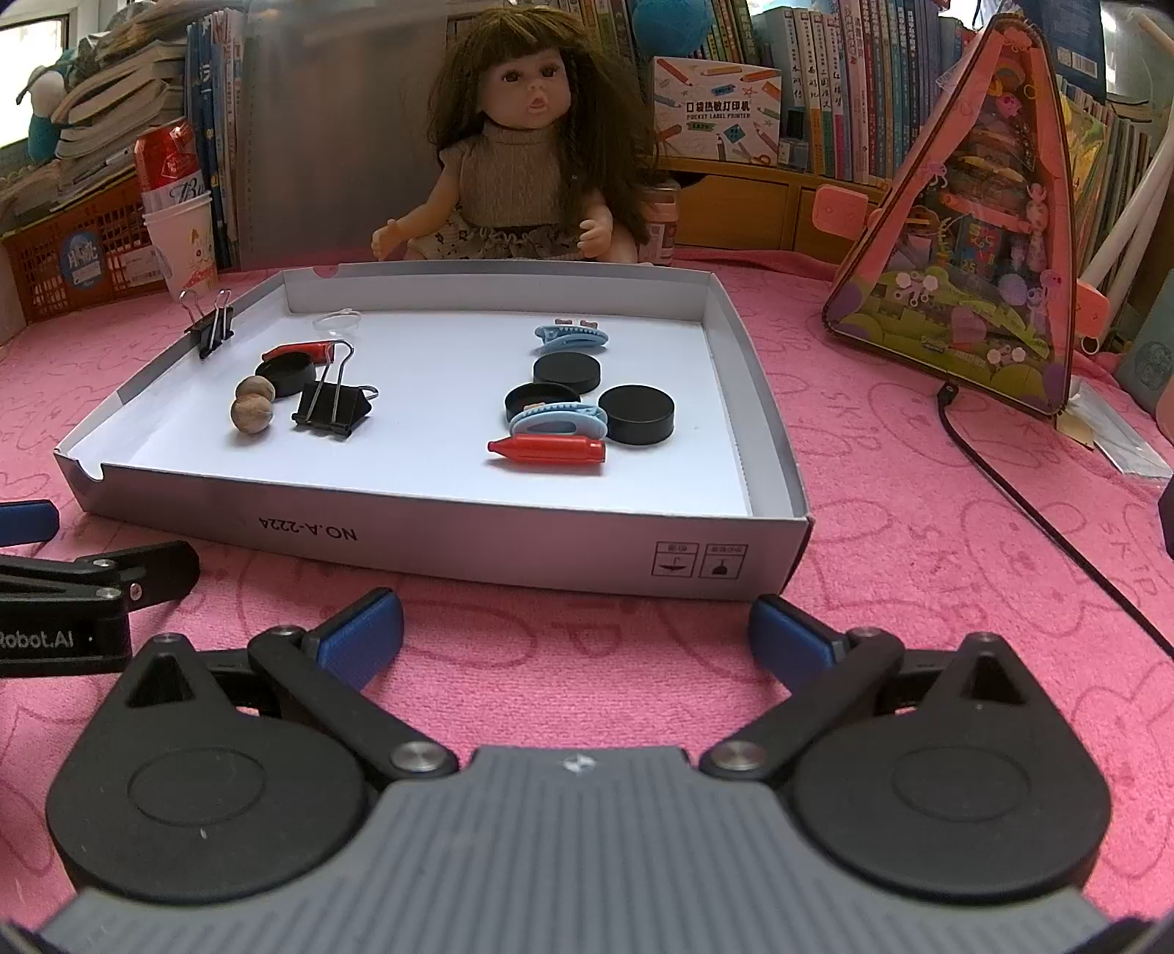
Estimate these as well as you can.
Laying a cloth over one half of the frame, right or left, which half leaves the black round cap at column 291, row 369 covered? Left
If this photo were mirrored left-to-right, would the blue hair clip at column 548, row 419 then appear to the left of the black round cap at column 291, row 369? Yes
